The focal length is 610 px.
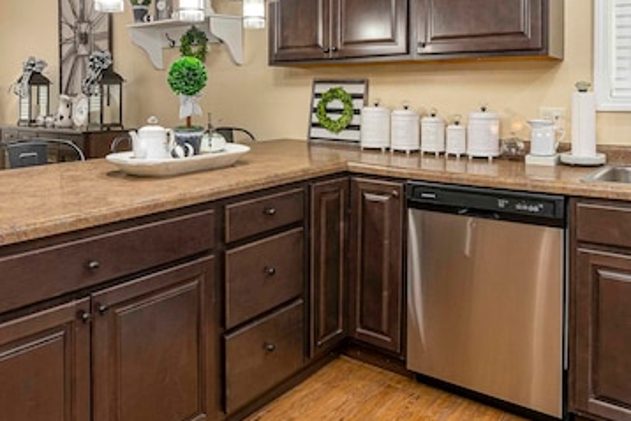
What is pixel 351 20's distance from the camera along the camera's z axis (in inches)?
122

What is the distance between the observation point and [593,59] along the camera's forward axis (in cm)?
271

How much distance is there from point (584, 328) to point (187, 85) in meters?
1.67

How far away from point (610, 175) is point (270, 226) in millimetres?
1431

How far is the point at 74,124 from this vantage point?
4.87 m

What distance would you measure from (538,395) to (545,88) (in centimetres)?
141

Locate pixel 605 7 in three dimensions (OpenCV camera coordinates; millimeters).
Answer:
(1281, -896, 2655)

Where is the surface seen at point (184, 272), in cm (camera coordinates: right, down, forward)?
(-41, 19, 193)

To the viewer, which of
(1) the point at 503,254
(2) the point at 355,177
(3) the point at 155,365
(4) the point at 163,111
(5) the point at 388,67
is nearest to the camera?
(3) the point at 155,365

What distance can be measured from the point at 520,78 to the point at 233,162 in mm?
1462

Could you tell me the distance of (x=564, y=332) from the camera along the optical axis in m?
2.20

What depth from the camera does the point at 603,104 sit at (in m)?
2.71

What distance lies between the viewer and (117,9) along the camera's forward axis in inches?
84.2

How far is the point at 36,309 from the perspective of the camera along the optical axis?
151 cm

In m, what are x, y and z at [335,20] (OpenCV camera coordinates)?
(0.11, -0.99, 3.15)

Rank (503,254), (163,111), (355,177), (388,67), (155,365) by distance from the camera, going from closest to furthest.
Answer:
(155,365), (503,254), (355,177), (388,67), (163,111)

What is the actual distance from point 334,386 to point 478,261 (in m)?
0.83

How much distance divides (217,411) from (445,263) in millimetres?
1019

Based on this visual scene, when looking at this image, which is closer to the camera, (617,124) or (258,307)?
(258,307)

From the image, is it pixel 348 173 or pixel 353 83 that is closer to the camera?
pixel 348 173

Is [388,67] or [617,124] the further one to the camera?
[388,67]

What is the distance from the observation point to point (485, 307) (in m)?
2.35

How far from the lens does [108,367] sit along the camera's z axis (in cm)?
170
